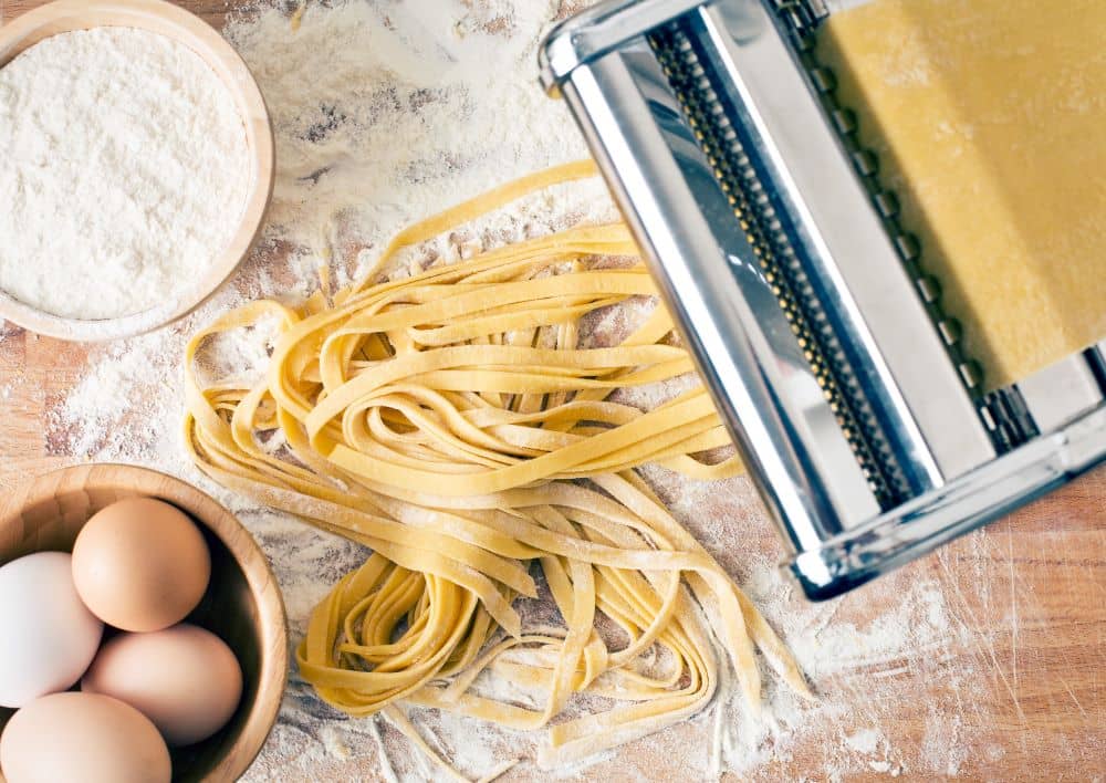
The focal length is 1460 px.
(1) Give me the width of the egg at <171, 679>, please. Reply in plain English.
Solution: 50 millimeters wide.
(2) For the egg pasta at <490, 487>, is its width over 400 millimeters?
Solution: no
